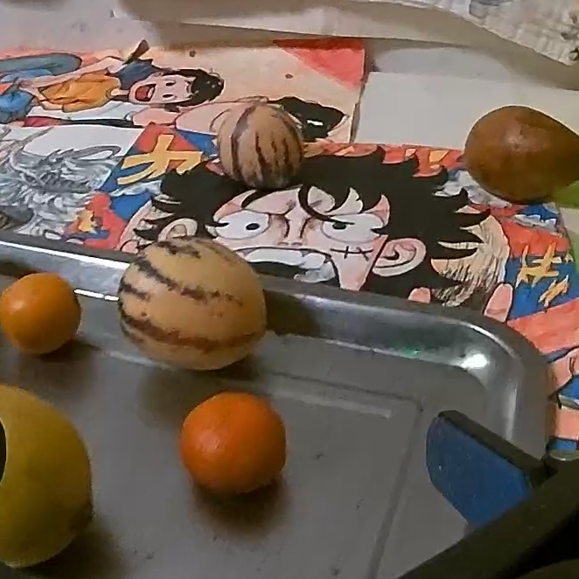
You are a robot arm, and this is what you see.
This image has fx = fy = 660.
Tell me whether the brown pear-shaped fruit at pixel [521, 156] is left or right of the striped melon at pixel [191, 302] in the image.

Right.

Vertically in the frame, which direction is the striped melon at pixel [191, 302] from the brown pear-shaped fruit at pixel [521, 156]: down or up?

Down.

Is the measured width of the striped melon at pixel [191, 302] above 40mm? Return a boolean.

True

